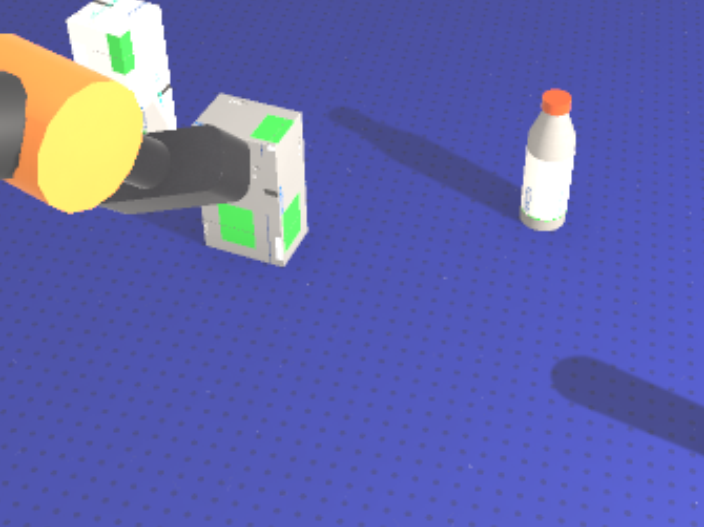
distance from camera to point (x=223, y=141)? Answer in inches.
36.9 inches from the camera.
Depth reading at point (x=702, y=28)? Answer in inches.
61.7 inches or so.
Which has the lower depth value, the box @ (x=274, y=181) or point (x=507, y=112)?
The box @ (x=274, y=181) is nearer the lens.
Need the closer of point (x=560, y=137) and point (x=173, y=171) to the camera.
Point (x=173, y=171) sits closer.
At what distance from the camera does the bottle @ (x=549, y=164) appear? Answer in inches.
It's roughly 47.1 inches from the lens.
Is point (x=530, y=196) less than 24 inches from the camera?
No.
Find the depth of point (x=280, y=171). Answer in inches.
The depth is 45.0 inches.
